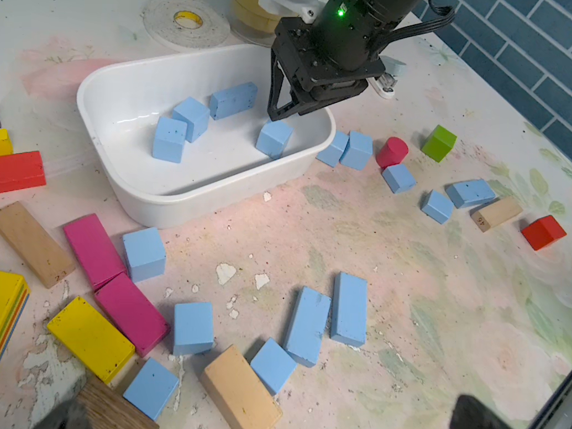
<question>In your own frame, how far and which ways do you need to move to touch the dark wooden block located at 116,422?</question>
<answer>0.100 metres to the left, 0.153 metres down, 0.095 metres forward.</answer>
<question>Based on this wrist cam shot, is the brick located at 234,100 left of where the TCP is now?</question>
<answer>Yes.</answer>
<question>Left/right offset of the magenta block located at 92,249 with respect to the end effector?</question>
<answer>0.146 metres to the left.</answer>
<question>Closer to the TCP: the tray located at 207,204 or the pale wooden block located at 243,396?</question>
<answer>The pale wooden block.</answer>
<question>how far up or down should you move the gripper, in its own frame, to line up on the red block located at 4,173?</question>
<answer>0.046 metres down.</answer>
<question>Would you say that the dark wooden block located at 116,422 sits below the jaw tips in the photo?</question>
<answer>Yes.</answer>
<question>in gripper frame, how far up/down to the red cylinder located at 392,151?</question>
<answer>0.079 metres down.</answer>
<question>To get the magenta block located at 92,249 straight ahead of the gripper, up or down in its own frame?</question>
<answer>Down.</answer>
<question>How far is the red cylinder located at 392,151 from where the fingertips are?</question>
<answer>Roughly 0.406 metres.</answer>
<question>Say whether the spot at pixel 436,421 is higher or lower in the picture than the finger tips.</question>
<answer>Lower.</answer>
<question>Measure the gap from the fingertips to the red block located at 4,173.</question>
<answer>Roughly 0.332 metres.</answer>
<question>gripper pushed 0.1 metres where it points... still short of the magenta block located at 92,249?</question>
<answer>Yes.</answer>
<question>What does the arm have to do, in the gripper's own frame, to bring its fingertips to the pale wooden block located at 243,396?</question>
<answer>0.017 metres to the left, 0.155 metres down, 0.114 metres forward.</answer>
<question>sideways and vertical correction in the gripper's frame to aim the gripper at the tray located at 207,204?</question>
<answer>0.057 metres to the left, 0.082 metres down.</answer>
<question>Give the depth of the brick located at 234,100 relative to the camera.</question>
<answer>Roughly 0.434 metres.</answer>
